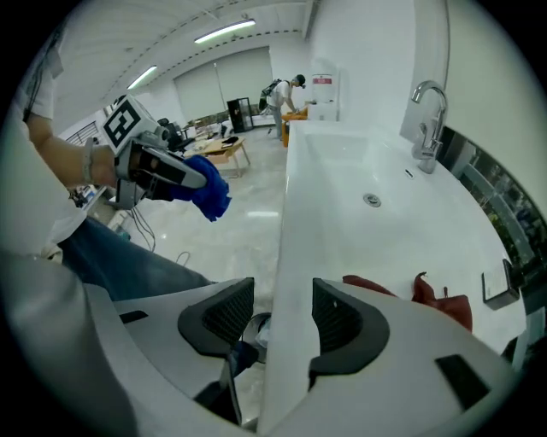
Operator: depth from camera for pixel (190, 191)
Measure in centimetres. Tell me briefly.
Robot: 17.8 cm or so.
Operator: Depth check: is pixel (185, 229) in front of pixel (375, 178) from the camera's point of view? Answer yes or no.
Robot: no
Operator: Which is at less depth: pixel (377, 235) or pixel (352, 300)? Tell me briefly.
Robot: Pixel (352, 300).
